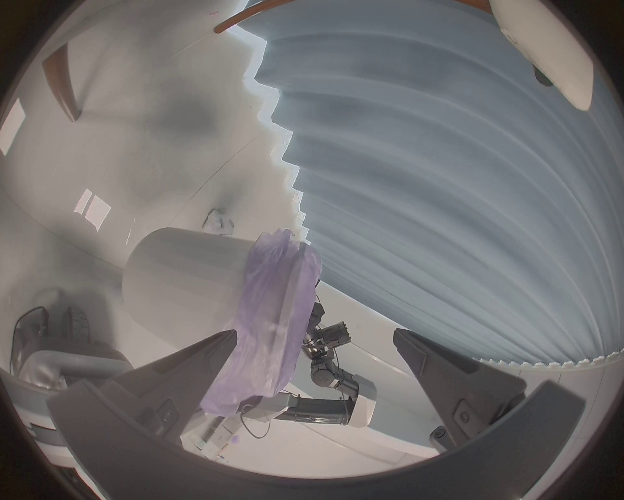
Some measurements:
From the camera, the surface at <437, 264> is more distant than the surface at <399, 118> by 0.398 m.
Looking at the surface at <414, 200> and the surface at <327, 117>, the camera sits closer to the surface at <327, 117>.
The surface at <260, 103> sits 0.476 m from the camera.
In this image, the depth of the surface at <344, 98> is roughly 0.383 m.
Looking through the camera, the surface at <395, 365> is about 2.044 m away.
